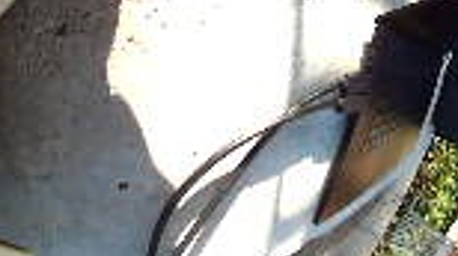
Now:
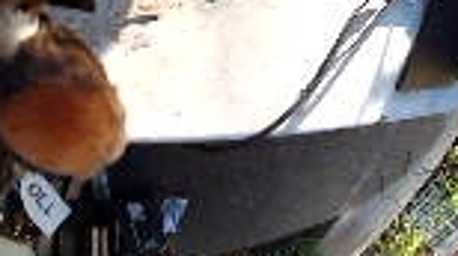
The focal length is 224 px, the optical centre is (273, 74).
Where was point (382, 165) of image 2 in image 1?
hidden
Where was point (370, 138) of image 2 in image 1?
hidden
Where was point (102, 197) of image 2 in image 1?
out of view
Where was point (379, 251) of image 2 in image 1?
out of view
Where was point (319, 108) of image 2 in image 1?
out of view
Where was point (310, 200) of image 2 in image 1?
out of view
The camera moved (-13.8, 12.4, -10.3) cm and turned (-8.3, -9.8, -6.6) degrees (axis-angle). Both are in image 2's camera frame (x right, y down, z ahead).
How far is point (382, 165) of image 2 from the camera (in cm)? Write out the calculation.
Same point in image 1: hidden, so can't triangulate
Depth ≈ 177.1 cm
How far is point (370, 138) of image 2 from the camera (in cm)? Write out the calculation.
Same point in image 1: hidden, so can't triangulate
Depth ≈ 145.0 cm
